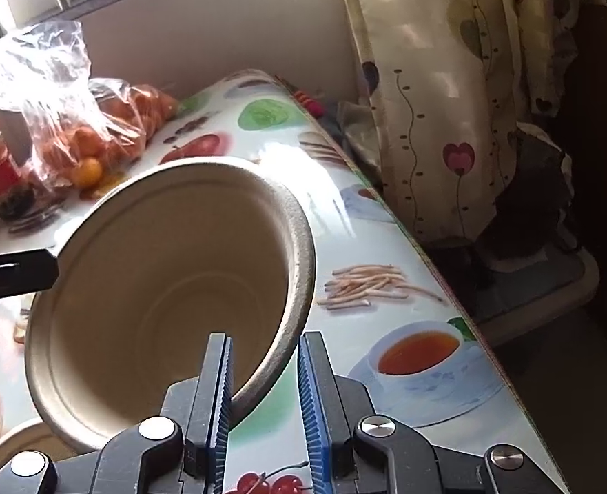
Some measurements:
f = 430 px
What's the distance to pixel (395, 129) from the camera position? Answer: It's roughly 511 mm from the lens.
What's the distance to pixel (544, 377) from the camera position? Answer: It's roughly 817 mm from the lens.
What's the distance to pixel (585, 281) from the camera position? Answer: It's roughly 636 mm from the lens.
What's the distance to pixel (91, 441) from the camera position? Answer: It's roughly 124 mm from the lens.
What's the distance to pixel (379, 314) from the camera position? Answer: It's roughly 264 mm from the lens.
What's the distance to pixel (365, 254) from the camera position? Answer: It's roughly 306 mm from the lens.
